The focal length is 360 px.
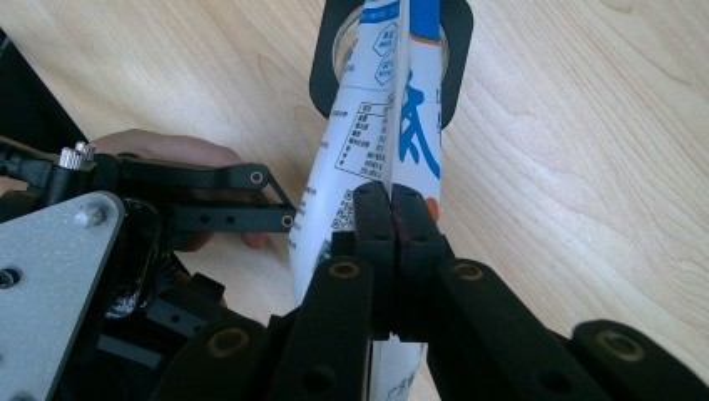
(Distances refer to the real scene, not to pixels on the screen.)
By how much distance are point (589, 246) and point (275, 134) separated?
0.239 m

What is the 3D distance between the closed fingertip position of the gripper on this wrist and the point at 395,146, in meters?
0.026

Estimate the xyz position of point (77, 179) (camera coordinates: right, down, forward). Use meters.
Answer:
(-0.089, -0.007, 0.117)

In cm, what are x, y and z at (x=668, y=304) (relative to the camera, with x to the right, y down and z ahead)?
(22.4, 7.5, 25.7)

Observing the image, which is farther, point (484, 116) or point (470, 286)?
point (484, 116)

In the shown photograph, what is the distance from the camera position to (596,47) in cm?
25.2

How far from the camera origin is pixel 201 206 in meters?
0.149

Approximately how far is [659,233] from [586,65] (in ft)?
0.424

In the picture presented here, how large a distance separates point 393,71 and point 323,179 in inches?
1.96

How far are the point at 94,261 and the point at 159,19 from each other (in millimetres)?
235

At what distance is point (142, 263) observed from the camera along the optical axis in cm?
14.1

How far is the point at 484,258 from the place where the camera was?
261 mm

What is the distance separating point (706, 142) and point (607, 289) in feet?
0.400

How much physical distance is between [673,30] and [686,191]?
4.38 inches

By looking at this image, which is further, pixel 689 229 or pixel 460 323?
pixel 689 229

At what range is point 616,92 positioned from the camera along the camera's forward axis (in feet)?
0.828

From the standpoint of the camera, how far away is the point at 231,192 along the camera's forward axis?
15.9 centimetres

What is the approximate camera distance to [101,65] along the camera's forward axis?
0.879 feet

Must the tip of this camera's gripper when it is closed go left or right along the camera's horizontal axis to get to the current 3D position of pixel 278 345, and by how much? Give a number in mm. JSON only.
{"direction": "left", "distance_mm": 22}

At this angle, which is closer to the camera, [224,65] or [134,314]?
[134,314]

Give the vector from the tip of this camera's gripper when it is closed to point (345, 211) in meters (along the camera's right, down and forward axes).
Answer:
(-0.012, -0.002, 0.024)

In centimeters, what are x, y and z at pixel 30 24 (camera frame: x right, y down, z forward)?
(-24.0, -13.1, 26.9)

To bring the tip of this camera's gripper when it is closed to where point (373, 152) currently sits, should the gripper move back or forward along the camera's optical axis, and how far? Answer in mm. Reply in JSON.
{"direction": "forward", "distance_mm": 25}

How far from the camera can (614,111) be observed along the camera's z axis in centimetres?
25.3

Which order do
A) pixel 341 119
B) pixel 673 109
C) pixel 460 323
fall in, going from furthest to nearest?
1. pixel 673 109
2. pixel 341 119
3. pixel 460 323

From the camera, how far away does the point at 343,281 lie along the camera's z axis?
2.69 inches

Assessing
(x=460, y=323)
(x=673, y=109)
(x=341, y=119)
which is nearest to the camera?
(x=460, y=323)
